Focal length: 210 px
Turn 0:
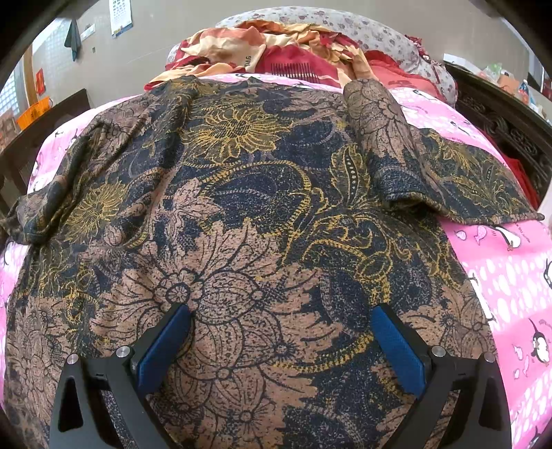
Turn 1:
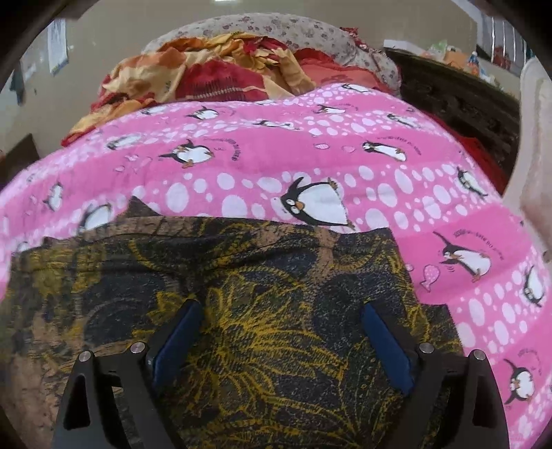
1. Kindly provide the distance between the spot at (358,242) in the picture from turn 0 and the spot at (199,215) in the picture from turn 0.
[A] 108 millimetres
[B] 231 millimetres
A
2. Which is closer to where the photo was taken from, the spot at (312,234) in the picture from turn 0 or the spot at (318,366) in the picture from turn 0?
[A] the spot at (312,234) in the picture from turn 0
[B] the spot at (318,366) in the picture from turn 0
B
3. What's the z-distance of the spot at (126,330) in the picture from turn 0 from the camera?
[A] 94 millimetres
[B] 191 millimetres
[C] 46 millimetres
A
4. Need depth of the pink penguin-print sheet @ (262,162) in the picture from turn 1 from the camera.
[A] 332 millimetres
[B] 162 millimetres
B
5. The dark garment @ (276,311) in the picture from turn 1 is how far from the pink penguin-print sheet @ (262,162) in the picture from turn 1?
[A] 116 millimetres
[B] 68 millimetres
A
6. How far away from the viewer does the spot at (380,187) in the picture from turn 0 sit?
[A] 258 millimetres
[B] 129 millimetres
B
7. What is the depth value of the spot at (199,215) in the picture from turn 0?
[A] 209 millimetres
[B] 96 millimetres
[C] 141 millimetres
C
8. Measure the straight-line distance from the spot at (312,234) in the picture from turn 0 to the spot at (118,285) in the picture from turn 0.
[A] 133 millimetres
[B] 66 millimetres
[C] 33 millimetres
A
